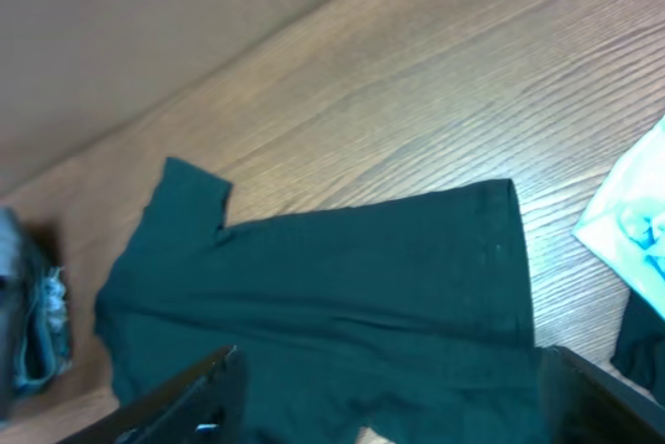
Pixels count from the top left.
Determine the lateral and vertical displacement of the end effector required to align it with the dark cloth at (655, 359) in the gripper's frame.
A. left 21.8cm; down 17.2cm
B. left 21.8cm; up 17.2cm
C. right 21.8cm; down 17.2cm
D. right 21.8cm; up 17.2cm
C
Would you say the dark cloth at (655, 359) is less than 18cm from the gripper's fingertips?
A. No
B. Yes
A
